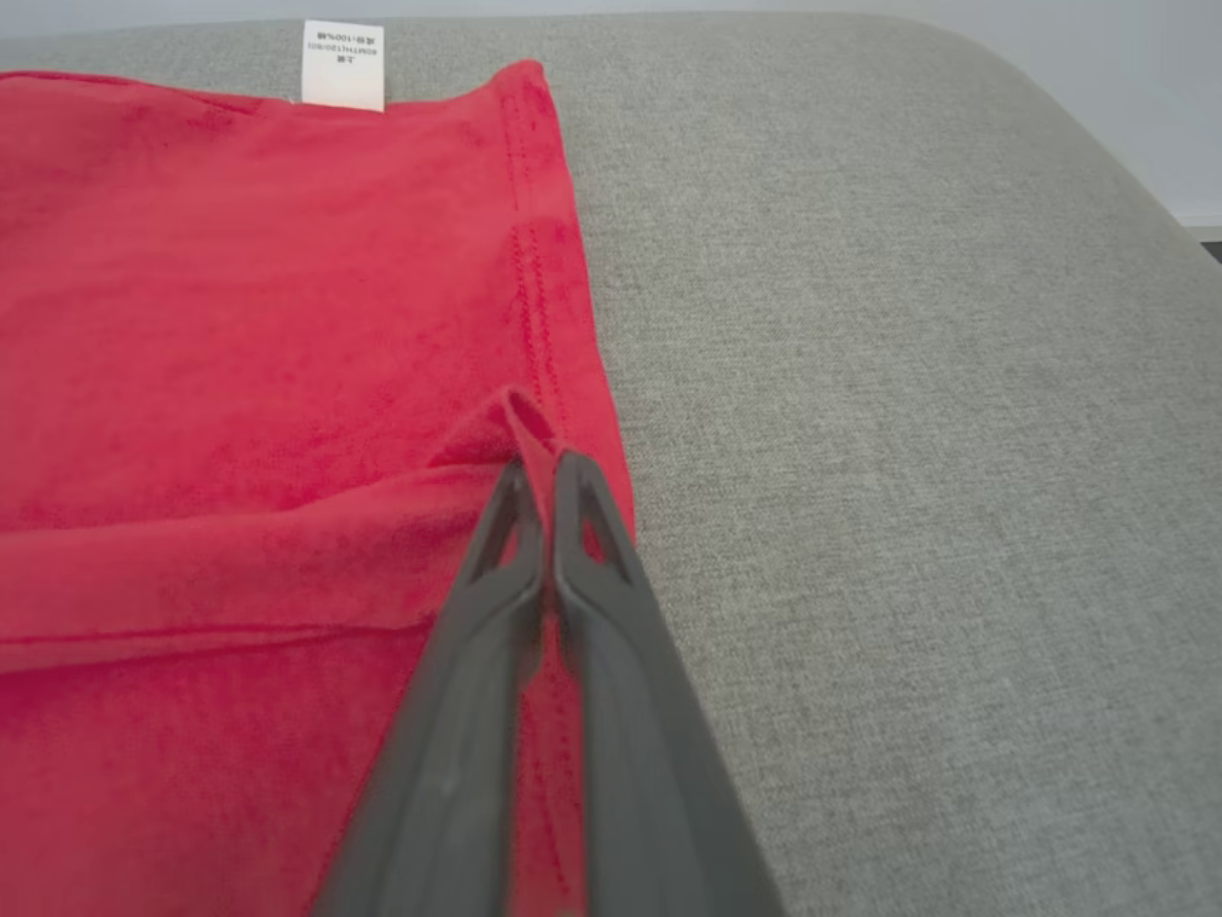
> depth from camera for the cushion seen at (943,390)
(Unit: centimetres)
18.5 centimetres
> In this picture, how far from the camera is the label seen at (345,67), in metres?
0.224 metres
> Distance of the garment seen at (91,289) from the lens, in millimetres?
175 millimetres
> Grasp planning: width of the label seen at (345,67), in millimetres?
26 millimetres
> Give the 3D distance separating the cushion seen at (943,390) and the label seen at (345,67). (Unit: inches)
8.2 inches
